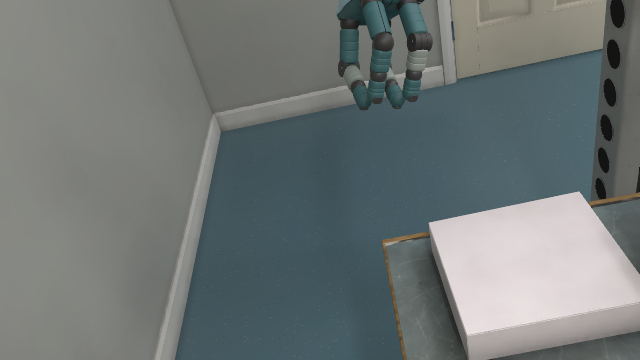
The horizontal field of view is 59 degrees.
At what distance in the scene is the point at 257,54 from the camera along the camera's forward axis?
8.320ft

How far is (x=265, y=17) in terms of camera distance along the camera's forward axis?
2.438 metres

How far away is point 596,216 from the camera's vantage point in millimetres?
688

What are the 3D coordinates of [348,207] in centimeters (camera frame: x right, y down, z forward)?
(10.5, 10.1, 208.6)

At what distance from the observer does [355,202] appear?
6.892 ft

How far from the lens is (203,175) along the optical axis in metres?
2.336

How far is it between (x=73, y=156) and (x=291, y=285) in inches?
31.07

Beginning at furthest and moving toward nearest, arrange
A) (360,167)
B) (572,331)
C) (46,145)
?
(360,167), (46,145), (572,331)

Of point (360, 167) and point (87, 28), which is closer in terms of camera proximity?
point (87, 28)

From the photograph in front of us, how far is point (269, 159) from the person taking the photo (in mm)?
2460

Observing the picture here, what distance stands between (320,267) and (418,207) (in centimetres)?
41.6

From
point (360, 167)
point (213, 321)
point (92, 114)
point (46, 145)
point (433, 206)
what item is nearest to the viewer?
point (46, 145)

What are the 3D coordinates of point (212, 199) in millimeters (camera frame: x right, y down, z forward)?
(-437, 79, 2314)

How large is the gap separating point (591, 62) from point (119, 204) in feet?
6.834

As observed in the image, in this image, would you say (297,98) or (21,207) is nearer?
(21,207)

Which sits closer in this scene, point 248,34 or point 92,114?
point 92,114

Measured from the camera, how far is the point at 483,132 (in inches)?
89.65

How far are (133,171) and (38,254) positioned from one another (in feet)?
1.855

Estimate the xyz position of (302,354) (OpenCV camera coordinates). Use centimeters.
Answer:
(-5.0, 49.5, 161.2)

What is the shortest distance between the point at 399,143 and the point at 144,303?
1.214 meters

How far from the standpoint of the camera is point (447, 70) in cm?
259.9

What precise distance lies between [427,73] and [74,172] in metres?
1.710

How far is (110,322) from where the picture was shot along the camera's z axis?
4.583 feet
